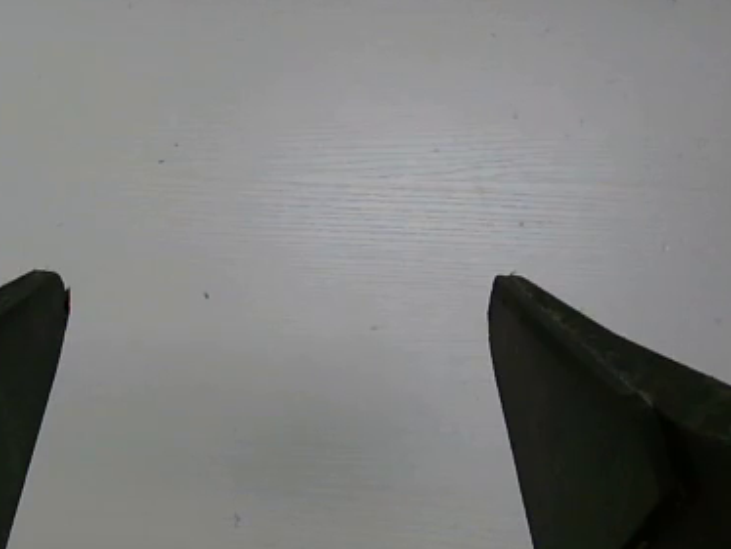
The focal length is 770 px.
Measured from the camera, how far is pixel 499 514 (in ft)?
1.57

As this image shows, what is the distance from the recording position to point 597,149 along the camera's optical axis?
0.51 m

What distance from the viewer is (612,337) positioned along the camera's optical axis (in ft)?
0.36

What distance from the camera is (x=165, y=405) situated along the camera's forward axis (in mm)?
483

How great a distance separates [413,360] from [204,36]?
262 millimetres

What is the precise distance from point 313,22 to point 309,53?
0.02 metres

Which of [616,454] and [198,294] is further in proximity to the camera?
[198,294]

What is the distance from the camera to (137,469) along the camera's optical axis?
0.48 meters

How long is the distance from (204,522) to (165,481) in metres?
0.03

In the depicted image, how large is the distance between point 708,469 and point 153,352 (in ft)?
1.47

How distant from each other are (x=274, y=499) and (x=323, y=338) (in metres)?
0.10

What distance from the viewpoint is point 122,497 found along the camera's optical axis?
18.69 inches

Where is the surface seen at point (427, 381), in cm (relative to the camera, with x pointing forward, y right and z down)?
(48.9, 3.7, 6.6)

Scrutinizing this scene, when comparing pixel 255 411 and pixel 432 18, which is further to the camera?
pixel 432 18

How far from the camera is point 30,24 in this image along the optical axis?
0.52 meters

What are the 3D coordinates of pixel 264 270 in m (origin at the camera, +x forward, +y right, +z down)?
(0.495, -0.065, -0.003)

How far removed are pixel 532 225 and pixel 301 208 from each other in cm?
14.9

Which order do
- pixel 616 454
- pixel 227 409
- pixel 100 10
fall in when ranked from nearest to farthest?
pixel 616 454, pixel 227 409, pixel 100 10

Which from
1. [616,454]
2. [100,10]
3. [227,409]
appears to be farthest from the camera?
[100,10]

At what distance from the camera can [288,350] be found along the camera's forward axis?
0.49m

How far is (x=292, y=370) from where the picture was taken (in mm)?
487

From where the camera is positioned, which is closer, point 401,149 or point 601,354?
point 601,354

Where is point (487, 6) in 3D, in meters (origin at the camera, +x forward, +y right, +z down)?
(0.524, 0.084, -0.185)
